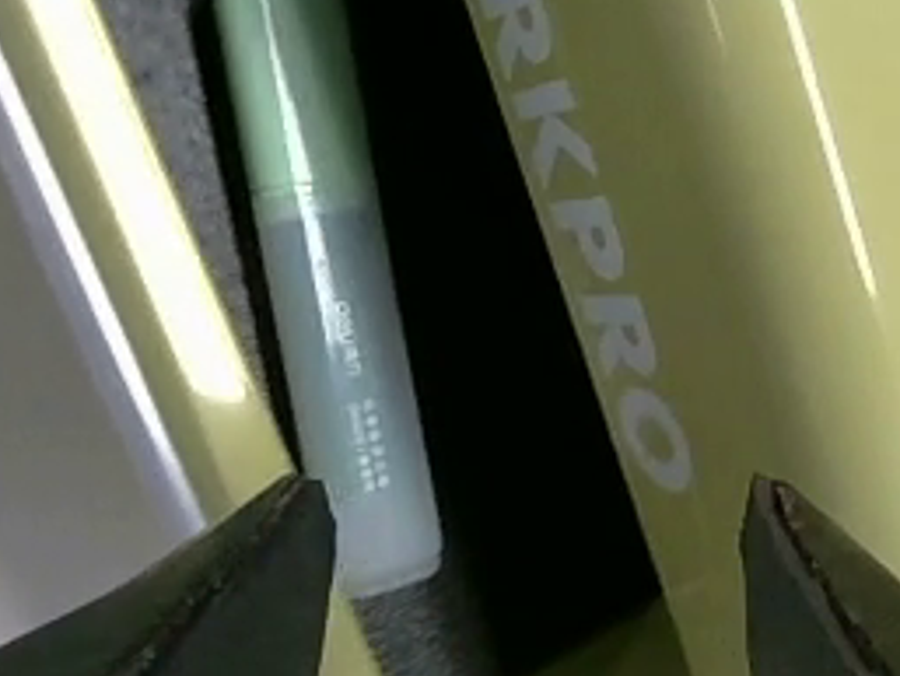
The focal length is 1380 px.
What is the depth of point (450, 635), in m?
0.28
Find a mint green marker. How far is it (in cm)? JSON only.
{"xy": [285, 33], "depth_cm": 24.2}
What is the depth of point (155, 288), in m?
0.19
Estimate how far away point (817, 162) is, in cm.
17.3
